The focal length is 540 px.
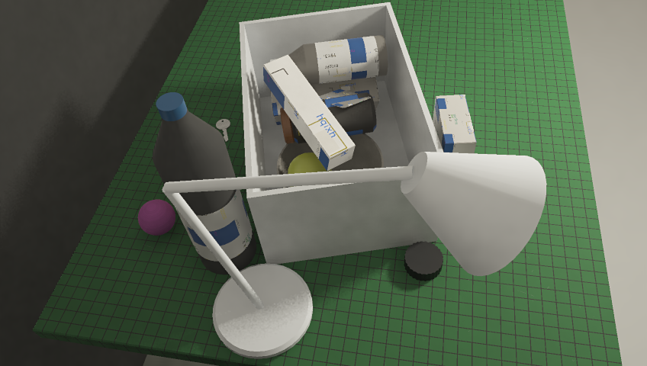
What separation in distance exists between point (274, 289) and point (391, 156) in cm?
31.5

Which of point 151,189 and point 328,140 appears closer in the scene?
point 328,140

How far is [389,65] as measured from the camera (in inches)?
38.04

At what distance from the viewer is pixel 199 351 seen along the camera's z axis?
734mm

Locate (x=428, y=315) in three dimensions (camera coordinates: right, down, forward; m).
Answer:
(0.145, 0.183, 0.744)

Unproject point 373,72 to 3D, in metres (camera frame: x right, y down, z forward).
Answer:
(0.082, -0.183, 0.884)

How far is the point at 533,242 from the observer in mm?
803

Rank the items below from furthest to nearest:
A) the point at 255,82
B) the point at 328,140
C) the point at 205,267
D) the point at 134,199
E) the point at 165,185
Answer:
the point at 255,82
the point at 134,199
the point at 205,267
the point at 328,140
the point at 165,185

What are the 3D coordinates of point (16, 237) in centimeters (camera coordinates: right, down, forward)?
(-55.0, 9.8, 96.3)

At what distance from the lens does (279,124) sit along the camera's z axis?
0.990 m

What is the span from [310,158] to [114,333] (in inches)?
14.74

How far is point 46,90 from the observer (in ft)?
3.295

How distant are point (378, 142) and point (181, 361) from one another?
3.049 ft

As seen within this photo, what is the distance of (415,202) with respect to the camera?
0.456 m

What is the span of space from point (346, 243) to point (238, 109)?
0.386 m

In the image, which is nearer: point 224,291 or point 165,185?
point 165,185

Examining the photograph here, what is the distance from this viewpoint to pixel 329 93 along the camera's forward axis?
2.901ft

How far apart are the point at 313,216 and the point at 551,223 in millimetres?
374

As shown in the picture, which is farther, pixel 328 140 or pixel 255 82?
pixel 255 82

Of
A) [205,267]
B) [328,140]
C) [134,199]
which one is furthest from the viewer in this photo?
[134,199]

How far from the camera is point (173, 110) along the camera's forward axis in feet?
1.913

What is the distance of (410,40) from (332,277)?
0.575 meters

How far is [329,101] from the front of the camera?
0.839 m
